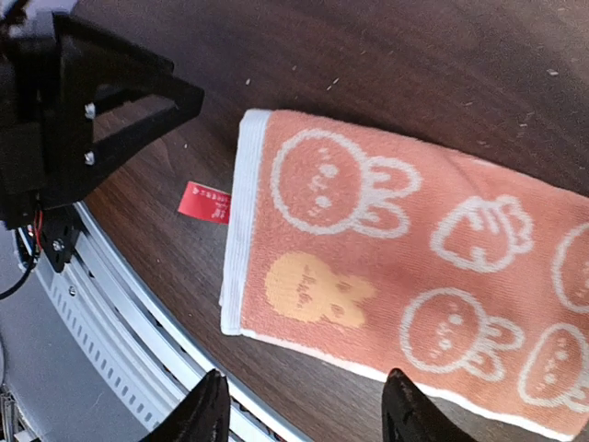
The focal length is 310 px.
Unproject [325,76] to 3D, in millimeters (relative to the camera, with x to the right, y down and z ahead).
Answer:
(16, -85, 174)

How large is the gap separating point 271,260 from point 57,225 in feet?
0.79

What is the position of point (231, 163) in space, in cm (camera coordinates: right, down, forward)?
(-4.3, -3.5, 19.4)

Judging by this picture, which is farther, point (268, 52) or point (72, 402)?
point (72, 402)

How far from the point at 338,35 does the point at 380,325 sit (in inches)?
6.73

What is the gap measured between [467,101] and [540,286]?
109mm

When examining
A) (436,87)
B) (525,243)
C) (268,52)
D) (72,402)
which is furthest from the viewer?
(72,402)

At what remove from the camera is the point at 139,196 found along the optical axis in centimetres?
21.9

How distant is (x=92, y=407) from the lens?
0.25 meters

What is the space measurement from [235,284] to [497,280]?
140 mm

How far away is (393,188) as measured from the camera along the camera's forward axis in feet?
0.46

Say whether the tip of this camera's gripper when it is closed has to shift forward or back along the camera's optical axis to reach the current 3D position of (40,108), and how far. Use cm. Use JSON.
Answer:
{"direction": "back", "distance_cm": 1.7}

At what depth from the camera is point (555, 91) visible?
0.429ft

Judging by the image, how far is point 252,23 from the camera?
0.617ft

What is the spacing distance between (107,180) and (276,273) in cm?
18.0

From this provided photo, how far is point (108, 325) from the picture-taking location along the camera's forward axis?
233 mm

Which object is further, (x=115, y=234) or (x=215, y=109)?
(x=115, y=234)

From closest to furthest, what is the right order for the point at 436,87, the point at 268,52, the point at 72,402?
1. the point at 436,87
2. the point at 268,52
3. the point at 72,402

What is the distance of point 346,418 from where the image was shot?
0.568 ft

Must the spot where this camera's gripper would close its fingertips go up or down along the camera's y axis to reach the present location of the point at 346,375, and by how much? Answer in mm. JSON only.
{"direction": "down", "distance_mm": 41}

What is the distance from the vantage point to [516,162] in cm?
14.2

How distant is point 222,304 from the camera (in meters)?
0.17

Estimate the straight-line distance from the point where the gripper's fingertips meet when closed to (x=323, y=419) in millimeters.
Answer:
117

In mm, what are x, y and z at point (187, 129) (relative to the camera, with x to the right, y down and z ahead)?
(-79, -63, 204)

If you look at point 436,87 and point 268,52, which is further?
point 268,52

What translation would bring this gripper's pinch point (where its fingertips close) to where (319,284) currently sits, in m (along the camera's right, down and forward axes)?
(0.009, -0.021, 0.065)

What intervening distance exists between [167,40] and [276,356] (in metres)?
0.25
